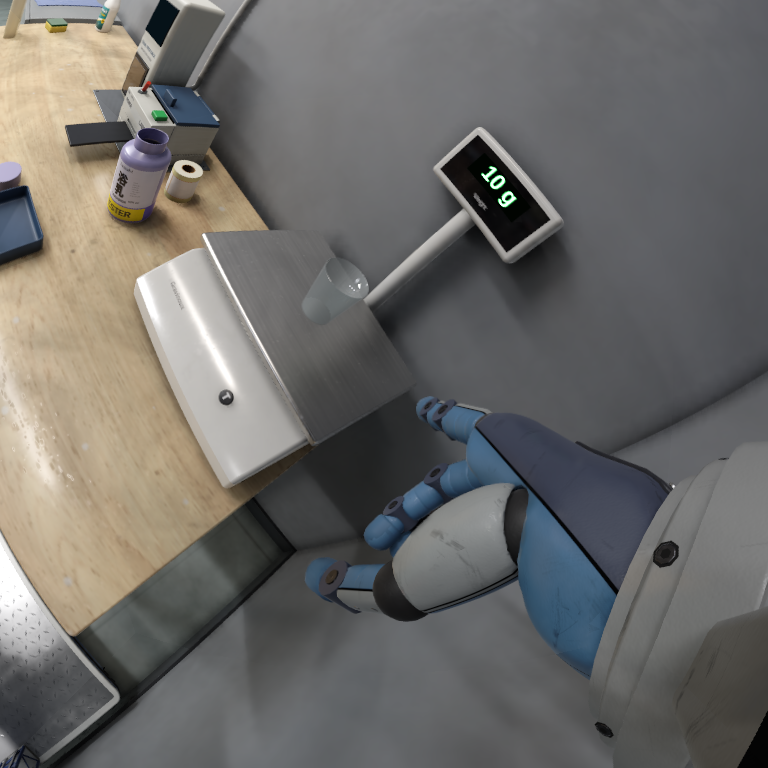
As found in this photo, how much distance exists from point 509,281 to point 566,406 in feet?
0.714

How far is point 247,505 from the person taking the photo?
1236mm

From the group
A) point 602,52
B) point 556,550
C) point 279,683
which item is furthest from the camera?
point 279,683

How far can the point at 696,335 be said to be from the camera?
0.389 metres

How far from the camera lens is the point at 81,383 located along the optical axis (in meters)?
0.330

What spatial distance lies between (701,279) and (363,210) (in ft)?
1.789

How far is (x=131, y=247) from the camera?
445mm

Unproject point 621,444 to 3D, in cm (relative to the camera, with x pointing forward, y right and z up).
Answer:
(50.9, 38.8, -9.9)

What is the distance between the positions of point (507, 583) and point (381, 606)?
34mm

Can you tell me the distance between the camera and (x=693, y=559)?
0.030 meters

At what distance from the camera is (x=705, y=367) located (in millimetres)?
395

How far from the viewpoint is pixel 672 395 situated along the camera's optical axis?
1.436ft

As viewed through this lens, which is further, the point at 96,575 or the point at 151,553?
the point at 151,553

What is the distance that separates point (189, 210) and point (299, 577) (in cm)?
96.0

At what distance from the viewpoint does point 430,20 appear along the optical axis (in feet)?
1.237

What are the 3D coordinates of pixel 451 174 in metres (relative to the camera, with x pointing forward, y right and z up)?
(0.450, 0.094, 0.292)

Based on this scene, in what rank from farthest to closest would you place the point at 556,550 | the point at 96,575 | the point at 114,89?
the point at 114,89 > the point at 96,575 > the point at 556,550

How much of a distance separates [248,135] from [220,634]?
129.3cm

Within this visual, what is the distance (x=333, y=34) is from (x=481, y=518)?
0.777m

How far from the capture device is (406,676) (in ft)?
1.203

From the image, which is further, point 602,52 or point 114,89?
point 114,89

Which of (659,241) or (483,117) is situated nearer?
(659,241)

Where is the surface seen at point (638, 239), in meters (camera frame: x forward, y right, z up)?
(0.390, 0.346, 0.196)
